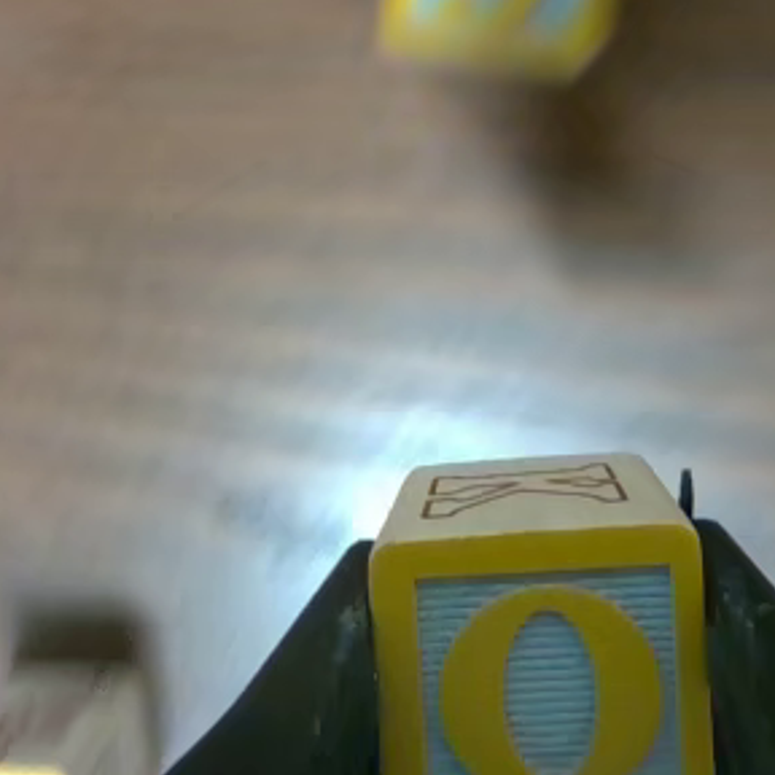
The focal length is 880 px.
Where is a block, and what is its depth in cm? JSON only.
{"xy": [539, 561], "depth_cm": 7.6}
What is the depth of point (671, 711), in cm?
7.6
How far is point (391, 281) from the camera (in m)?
0.163
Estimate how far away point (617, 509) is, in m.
0.082
